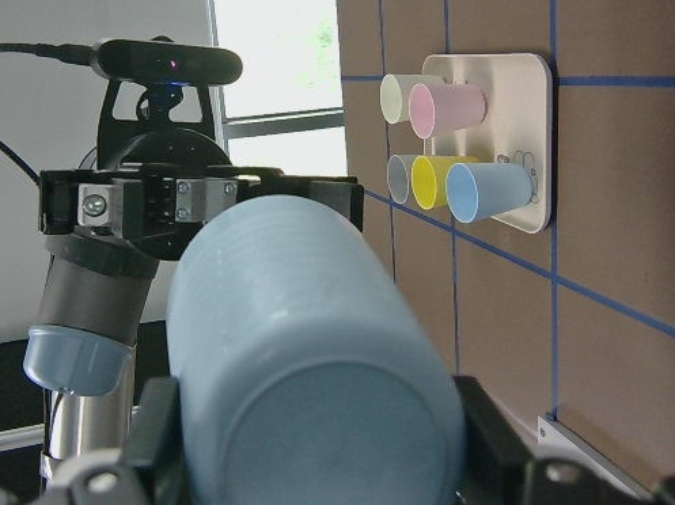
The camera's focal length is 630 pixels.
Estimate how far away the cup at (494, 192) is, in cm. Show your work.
True size: about 10.1 cm
Edges: (447, 192), (531, 192)
Size in pixels = 531 - 447 = 84 px
Depth = focal length * true size / size in pixels = 630 * 10.1 / 84 = 75.8 cm
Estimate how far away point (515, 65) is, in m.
0.784
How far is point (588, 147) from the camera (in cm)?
68.2
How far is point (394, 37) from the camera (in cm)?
112.1
